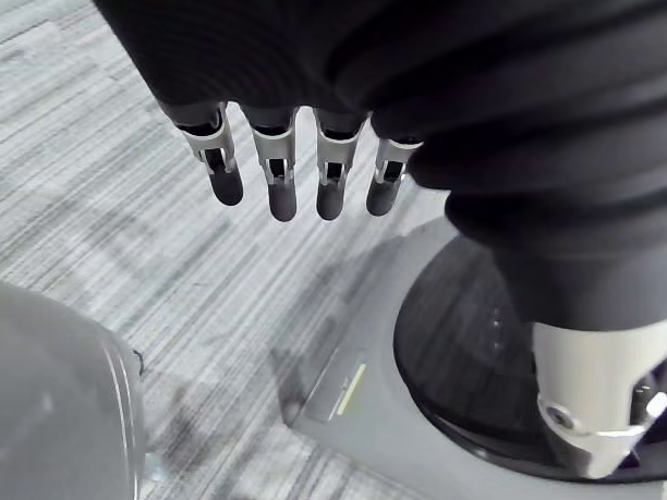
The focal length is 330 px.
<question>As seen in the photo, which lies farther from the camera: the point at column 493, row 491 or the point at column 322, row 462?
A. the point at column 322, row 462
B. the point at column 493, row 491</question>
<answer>A. the point at column 322, row 462</answer>
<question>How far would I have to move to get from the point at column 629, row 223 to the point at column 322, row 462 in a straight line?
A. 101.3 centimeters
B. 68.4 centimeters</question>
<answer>B. 68.4 centimeters</answer>
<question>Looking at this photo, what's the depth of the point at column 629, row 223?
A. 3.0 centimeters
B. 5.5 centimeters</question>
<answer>B. 5.5 centimeters</answer>
